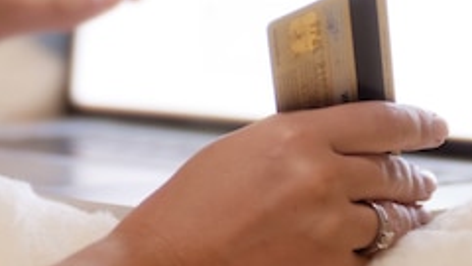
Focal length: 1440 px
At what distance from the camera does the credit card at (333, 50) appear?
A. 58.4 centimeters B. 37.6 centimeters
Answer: A
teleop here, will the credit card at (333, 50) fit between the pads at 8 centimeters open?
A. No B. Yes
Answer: B
